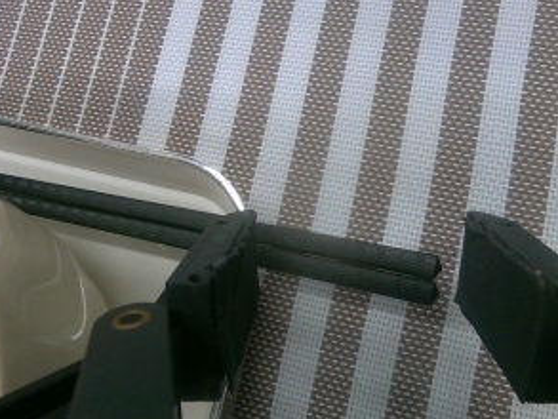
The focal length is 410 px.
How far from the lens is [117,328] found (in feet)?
0.218

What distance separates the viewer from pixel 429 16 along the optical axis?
0.133 m

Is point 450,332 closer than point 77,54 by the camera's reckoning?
Yes

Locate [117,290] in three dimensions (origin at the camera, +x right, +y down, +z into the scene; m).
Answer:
(-0.053, 0.027, 0.142)

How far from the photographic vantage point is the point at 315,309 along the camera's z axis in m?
0.129

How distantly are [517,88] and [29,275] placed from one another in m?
0.140

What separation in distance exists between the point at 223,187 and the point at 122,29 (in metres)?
0.093

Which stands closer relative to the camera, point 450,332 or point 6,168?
point 450,332

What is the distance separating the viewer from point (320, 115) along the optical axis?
137mm

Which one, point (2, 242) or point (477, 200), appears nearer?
point (2, 242)

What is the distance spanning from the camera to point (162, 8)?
0.516 feet

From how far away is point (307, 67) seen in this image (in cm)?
14.1

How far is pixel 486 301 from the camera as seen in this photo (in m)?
0.081

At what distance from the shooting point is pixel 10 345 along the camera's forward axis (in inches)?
2.94

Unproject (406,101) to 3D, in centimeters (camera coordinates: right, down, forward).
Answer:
(4.2, -3.5, 13.1)

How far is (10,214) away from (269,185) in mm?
70

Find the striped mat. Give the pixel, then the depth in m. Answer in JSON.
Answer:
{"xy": [450, 105], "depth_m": 0.128}

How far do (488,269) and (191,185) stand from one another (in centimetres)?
9.2
